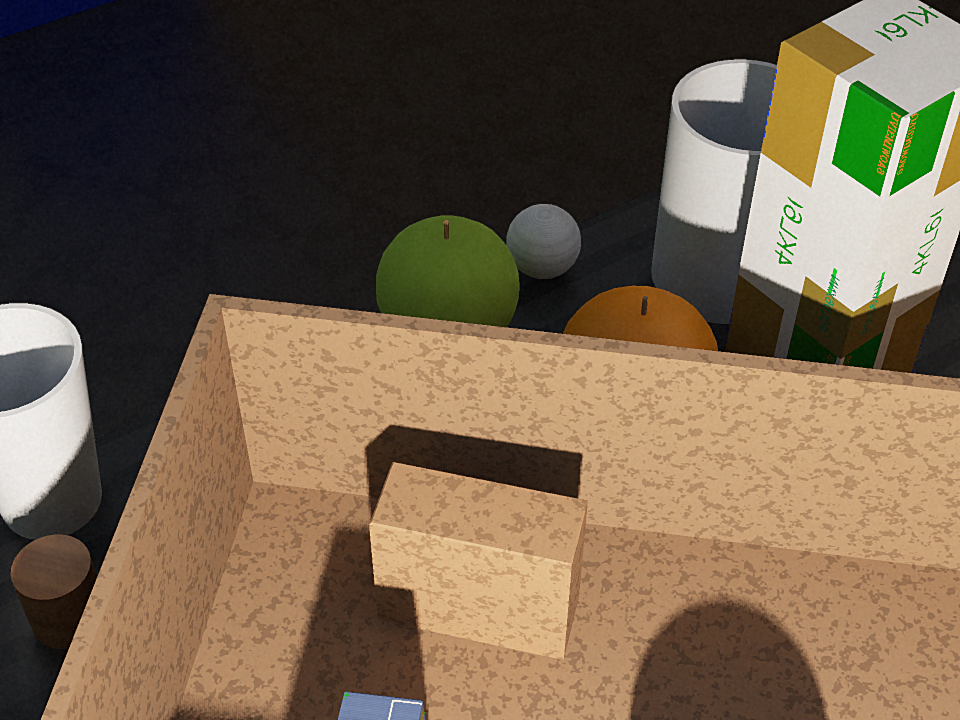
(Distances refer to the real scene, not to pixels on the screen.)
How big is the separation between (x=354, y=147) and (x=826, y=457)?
1.521 meters

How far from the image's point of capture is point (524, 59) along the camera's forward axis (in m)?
2.201

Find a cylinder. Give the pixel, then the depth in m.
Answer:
(54,586), 0.607 m

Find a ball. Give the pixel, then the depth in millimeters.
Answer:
[544,241], 757 millimeters

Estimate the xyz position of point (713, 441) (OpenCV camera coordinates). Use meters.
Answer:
(0.099, 0.034, 0.617)

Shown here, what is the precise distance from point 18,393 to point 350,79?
61.55 inches

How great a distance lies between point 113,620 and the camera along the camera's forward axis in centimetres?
51.4

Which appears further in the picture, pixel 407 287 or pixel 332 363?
pixel 407 287

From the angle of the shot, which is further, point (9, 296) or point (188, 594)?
point (9, 296)

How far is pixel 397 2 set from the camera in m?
2.302

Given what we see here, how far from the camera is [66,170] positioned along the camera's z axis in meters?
2.025

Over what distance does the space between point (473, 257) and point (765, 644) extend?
227 mm

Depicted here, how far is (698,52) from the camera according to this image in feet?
7.262

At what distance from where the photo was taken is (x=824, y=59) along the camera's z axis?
0.575 m

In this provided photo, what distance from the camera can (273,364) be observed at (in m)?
0.624

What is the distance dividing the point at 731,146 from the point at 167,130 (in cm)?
145.5

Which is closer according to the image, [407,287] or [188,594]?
[188,594]

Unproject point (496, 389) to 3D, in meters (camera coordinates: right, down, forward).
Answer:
(0.007, 0.012, 0.614)

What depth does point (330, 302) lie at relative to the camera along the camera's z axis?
72.89 inches
